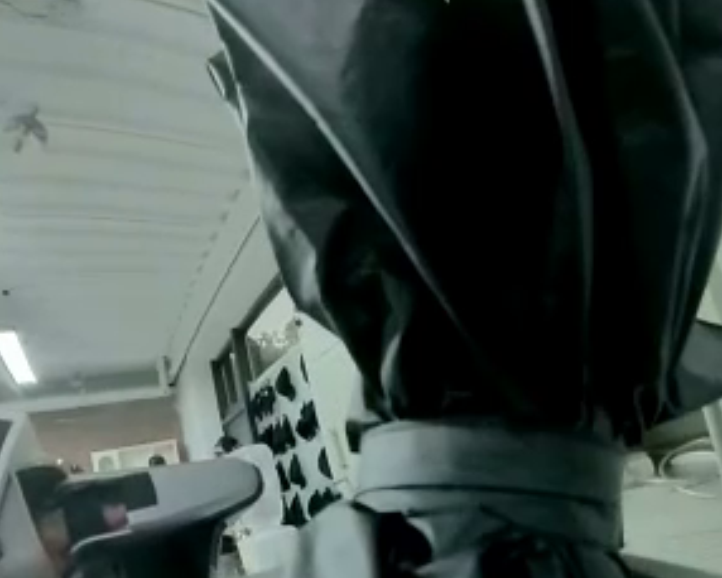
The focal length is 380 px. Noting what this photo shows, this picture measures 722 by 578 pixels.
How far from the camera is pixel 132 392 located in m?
4.273

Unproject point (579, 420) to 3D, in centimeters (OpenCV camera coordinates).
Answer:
(4.6, 2.8, 6.9)

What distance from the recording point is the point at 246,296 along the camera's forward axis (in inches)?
128.89

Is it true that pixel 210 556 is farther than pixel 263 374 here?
No

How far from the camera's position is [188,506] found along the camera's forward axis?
0.185 meters

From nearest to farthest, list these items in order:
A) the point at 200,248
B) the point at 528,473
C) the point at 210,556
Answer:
the point at 528,473 → the point at 210,556 → the point at 200,248

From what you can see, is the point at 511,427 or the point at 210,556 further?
the point at 210,556

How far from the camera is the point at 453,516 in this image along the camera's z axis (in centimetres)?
6.6

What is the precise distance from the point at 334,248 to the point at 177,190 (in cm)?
270.0

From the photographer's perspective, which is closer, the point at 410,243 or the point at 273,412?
the point at 410,243

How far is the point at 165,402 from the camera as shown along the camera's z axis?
446.8cm

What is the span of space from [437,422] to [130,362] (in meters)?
5.216

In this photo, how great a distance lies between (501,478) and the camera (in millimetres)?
67

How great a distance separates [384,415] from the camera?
0.089 meters

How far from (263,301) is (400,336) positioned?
10.933ft

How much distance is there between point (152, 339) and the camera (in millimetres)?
4087

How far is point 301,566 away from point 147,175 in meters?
2.658

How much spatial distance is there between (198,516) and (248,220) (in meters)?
2.530

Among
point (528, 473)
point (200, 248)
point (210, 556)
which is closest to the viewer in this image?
point (528, 473)

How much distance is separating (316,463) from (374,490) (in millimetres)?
2603

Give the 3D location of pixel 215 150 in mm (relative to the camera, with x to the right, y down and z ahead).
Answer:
(-840, -791, 2243)

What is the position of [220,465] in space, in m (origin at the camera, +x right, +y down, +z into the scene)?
(-0.084, 0.095, 0.207)

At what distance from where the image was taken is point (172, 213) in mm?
2608
